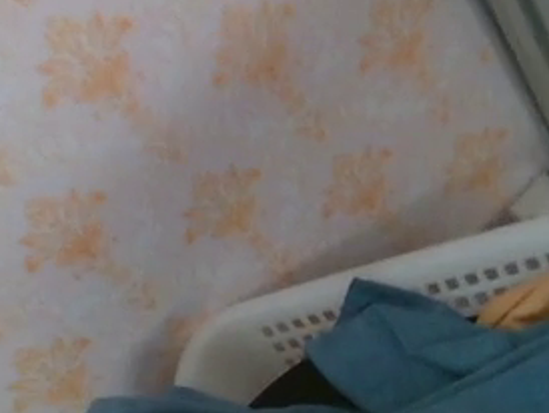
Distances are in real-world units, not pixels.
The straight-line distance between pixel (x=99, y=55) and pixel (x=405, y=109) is 20 centimetres.
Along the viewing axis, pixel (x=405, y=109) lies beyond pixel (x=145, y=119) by 8 centimetres.
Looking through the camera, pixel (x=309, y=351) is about 42 centimetres away.
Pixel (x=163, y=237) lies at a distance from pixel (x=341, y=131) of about 12 centimetres.
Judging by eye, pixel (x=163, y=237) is 45 centimetres from the camera.
